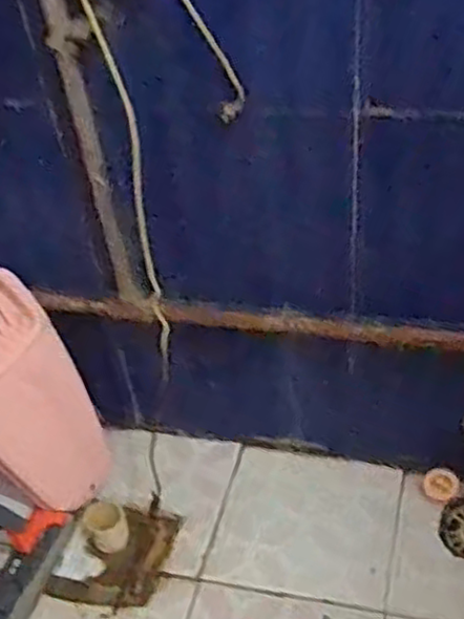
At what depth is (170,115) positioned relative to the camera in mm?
802

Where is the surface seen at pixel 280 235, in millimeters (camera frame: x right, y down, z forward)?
(55, -77, 845)

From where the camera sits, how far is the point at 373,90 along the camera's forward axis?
0.740 metres

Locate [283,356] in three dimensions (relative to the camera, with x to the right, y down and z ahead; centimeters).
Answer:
(7.3, 6.8, 101.7)

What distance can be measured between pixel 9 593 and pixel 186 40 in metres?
0.667

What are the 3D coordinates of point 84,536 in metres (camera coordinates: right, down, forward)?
(-0.201, 0.309, 0.959)

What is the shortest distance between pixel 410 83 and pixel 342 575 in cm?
58.6

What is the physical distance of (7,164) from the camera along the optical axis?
0.949 meters

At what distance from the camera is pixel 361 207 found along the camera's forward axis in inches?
31.92

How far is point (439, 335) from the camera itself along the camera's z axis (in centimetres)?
87.8

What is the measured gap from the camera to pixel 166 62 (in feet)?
2.533

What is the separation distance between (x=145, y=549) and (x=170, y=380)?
9.47 inches

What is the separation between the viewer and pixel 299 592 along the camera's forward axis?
903 mm

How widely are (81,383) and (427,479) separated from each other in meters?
0.499

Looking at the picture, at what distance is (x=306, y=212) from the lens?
82.5 cm

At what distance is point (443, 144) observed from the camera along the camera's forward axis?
2.517ft

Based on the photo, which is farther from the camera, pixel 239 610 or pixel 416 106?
pixel 239 610

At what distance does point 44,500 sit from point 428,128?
662 millimetres

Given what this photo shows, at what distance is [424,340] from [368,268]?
0.390ft

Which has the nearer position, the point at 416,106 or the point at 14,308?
the point at 416,106

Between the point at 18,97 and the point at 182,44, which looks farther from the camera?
the point at 18,97
